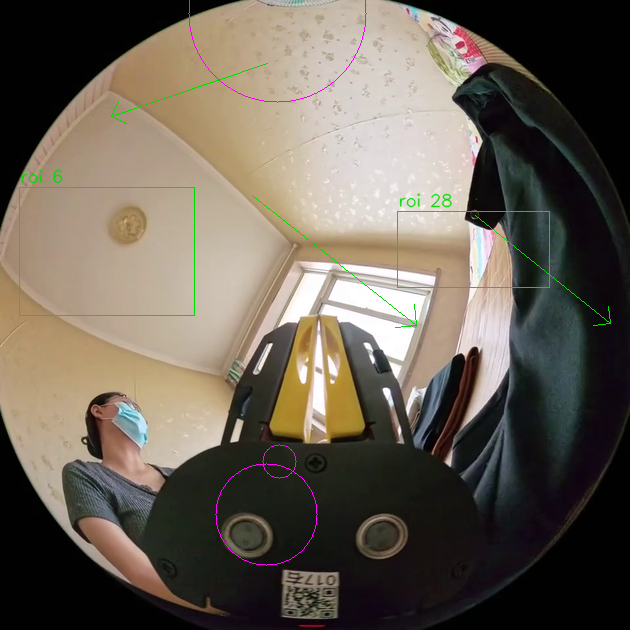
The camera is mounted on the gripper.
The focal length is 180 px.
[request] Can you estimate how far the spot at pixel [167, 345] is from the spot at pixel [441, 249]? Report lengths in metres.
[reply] 3.67 m
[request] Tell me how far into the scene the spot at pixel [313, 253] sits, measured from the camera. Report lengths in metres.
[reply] 2.74 m
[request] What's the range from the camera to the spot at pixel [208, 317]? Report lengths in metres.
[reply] 2.46 m
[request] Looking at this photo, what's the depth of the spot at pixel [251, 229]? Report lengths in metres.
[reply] 2.48 m
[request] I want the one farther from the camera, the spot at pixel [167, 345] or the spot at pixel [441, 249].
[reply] The spot at pixel [167, 345]
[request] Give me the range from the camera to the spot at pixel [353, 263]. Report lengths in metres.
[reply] 2.26 m
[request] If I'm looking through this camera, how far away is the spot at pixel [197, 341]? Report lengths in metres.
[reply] 2.42 m
